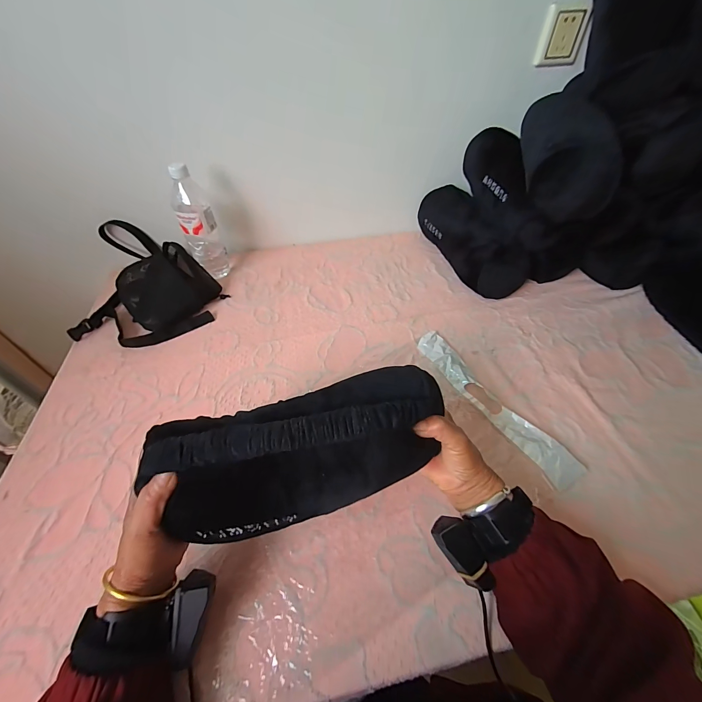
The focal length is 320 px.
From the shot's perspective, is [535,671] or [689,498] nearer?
[535,671]

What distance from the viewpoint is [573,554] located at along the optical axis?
0.960ft

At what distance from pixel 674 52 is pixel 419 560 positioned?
0.725 m

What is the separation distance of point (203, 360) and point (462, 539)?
18.77 inches

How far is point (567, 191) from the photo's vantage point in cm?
45.4

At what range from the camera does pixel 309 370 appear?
1.792 ft

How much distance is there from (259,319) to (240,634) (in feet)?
1.548

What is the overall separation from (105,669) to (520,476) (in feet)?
1.476

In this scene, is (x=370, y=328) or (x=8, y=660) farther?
(x=370, y=328)

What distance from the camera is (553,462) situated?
416 mm

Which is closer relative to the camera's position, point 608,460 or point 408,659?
point 408,659

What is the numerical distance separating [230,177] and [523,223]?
0.618 metres

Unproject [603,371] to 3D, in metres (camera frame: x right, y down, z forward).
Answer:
(0.416, 0.034, 0.527)

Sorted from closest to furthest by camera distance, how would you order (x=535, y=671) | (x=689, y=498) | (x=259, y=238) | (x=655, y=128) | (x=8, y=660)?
(x=535, y=671) < (x=8, y=660) < (x=689, y=498) < (x=655, y=128) < (x=259, y=238)

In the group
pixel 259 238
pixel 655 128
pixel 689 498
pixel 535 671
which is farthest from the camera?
pixel 259 238

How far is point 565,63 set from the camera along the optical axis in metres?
0.641

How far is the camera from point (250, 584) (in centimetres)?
34.7

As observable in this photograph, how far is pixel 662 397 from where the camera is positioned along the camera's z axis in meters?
0.493

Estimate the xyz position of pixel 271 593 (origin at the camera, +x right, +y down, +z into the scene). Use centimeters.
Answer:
(-8.5, 25.7, 33.9)

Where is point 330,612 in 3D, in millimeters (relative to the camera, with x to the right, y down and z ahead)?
(-21, 272, 333)

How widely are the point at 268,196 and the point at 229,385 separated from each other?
49.8cm

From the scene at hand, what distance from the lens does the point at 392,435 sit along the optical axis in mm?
275

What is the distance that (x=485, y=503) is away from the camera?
0.331 meters
